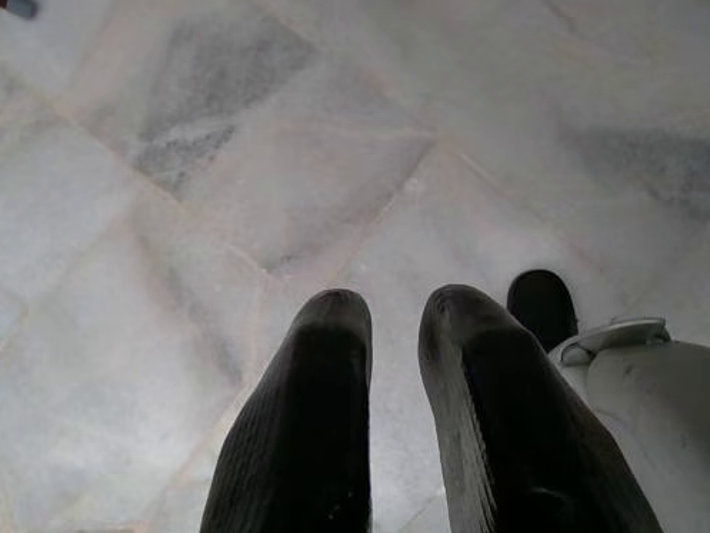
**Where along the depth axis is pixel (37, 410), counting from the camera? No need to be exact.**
Approximately 0.75 m.

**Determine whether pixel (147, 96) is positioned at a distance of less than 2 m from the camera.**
Yes.

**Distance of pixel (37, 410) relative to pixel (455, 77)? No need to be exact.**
Approximately 0.68 m.

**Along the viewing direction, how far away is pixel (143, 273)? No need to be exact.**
Approximately 0.73 m.

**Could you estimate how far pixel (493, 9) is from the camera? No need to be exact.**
Approximately 0.66 m.

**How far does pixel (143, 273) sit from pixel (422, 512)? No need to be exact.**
Approximately 0.45 m.

